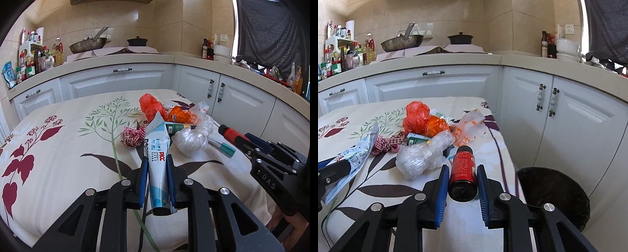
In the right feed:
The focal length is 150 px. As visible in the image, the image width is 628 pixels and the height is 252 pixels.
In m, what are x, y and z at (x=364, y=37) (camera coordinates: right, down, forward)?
(-0.961, -0.835, 0.866)

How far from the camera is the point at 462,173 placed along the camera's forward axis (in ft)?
0.359

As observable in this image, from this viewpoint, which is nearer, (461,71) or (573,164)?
(573,164)

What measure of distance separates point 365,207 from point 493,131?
10.15 inches

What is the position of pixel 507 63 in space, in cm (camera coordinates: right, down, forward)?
(20.0, -35.4, 76.3)

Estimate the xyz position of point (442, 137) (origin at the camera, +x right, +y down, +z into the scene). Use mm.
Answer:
(-37, 13, 176)

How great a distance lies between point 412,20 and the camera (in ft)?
3.144

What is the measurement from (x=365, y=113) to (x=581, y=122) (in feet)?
2.462

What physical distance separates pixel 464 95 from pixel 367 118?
0.571 metres

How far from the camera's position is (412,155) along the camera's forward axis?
164 millimetres

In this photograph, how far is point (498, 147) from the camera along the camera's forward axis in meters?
0.244

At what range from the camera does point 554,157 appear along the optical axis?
0.544 m

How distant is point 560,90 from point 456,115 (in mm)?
410

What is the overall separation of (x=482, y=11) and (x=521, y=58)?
0.925 meters

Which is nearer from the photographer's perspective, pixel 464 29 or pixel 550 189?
pixel 550 189

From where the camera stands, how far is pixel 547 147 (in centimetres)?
58.4

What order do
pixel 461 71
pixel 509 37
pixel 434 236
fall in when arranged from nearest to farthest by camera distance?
pixel 434 236, pixel 461 71, pixel 509 37

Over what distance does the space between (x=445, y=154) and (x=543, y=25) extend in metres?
1.204

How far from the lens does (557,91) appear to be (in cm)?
48.9

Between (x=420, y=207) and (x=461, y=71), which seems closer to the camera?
(x=420, y=207)

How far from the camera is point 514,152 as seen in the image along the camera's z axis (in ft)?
2.850

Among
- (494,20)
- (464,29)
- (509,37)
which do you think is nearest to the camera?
(509,37)

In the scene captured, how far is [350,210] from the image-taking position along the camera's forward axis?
10.4 centimetres
